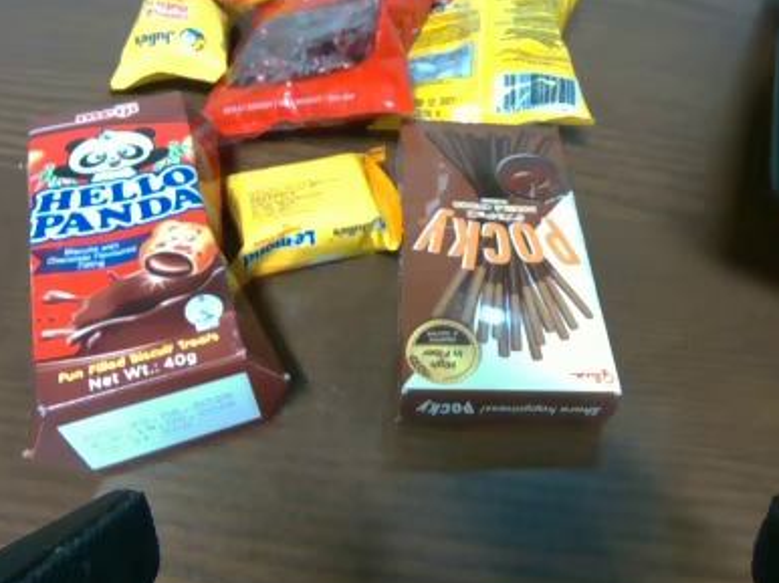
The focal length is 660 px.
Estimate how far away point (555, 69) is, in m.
0.33
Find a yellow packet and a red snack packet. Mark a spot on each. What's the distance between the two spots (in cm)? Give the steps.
Yellow packet: at (313, 206), depth ≈ 26.6 cm
Red snack packet: at (317, 73), depth ≈ 30.8 cm
Gap in the image plane ≈ 6.9 cm
Depth gap = 30.8 - 26.6 = 4.2 cm
Distance = sqrt(gap in the image plane^2 + depth gap^2) = sqrt(6.9^2 + 4.2^2) = 8.1 cm
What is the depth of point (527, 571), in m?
0.21
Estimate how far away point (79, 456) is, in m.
0.20
